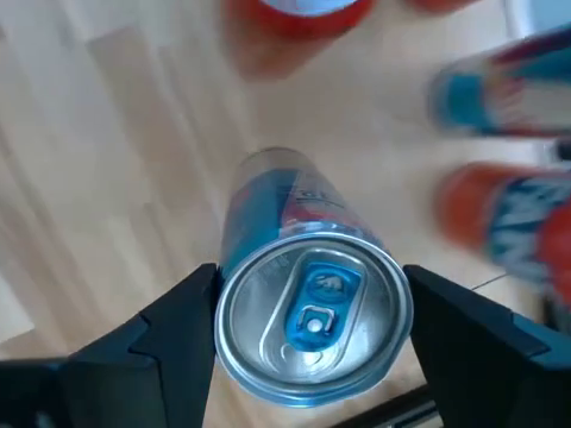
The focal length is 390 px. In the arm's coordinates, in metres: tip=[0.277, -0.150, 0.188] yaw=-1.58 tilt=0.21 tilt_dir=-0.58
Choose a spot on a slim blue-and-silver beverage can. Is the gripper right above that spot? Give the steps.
Slim blue-and-silver beverage can: pixel (306, 285)
Spot straight below the gripper: (321, 281)
Gap right in the image ≈ -0.005 m
Gap up in the image ≈ 0.002 m
Image right, in the arm's axes = (cos(yaw), sin(yaw)) = (cos(-1.58), sin(-1.58)) = (-0.009, -1.000)
Image up, in the arm's axes = (-sin(yaw), cos(yaw)) = (1.000, -0.009)
Move = gap right × image right + gap up × image up = -0.005 × (-0.009, -1.000) + 0.002 × (1.000, -0.009) = (0.002, 0.005) m
Target = tip + move = (0.277, -0.150) + (0.002, 0.005) = (0.279, -0.145) m
Length of the move = √(0.002² + 0.005²) = 0.005 m
Lined up (within 0.02 m)? 0.005 < 0.02, so yes
